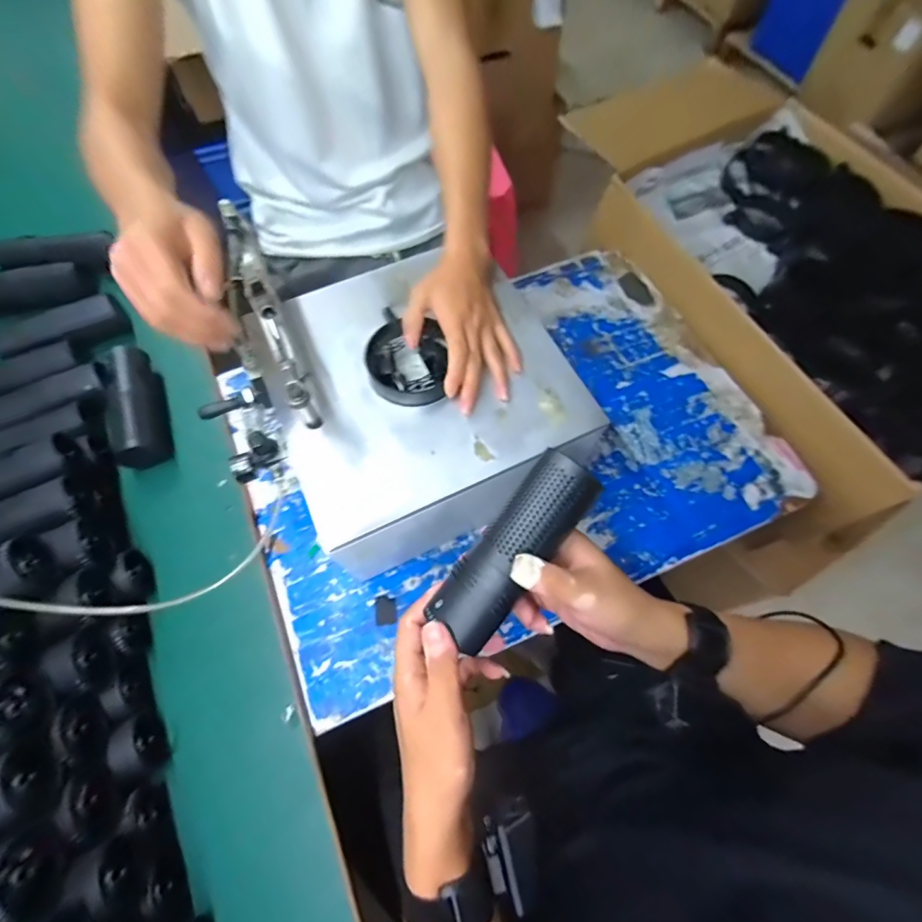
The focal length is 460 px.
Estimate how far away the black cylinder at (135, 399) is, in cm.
61.9
